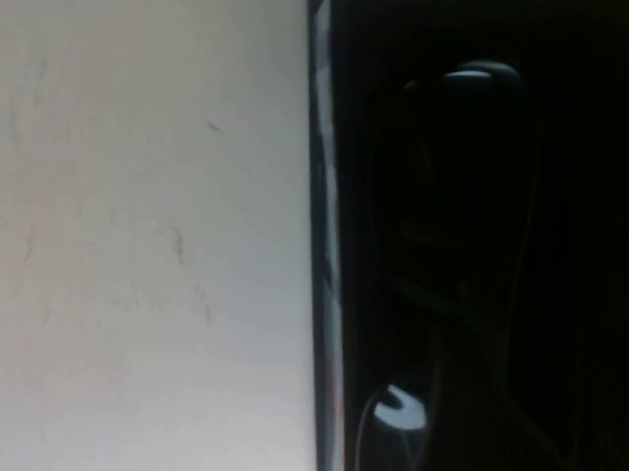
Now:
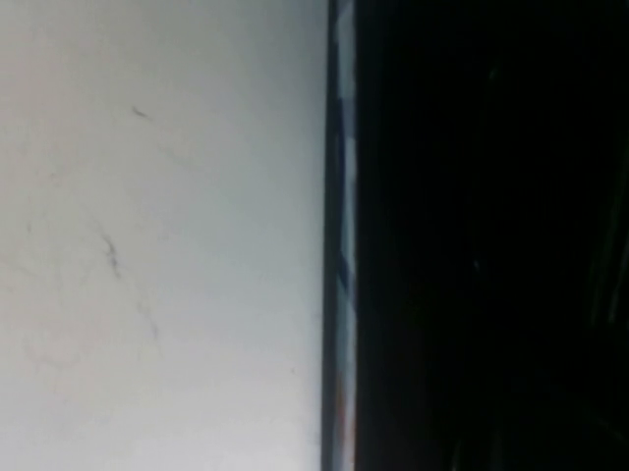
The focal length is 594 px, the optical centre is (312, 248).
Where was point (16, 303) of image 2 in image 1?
[108, 269]
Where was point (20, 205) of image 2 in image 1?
[120, 186]
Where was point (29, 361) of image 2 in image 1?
[115, 318]
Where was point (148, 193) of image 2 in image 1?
[228, 183]
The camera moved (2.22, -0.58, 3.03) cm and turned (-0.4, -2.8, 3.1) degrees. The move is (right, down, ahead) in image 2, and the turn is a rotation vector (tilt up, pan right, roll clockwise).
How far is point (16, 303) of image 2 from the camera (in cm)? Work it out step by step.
In image 1: (108, 269)
Lens distortion: small
With the camera's turn undone = (108, 269) rotated by (0.4, 2.8, -3.1) degrees = (141, 275)
Disparity in x = 141 − 16 = 125 px
Pixels from centre = 141 − 312 = -171 px
Depth = (focal length × move right − pixels from centre × move ahead) / disparity = (594 × 2.22 − (-171) × 3.03) / 125 = (1318.68 − (-518.13)) / 125 = 1836.81 / 125 = 14.7 cm
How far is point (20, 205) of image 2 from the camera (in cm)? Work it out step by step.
In image 1: (120, 186)
Lens distortion: small
With the camera's turn undone = (120, 186) rotated by (0.4, 2.8, -3.1) degrees = (148, 192)
Disparity in x = 148 − 20 = 128 px
Pixels from centre = 148 − 312 = -164 px
Depth = (focal length × move right − pixels from centre × move ahead) / disparity = (594 × 2.22 − (-164) × 3.03) / 128 = (1318.68 − (-496.92)) / 128 = 1815.6 / 128 = 14.2 cm
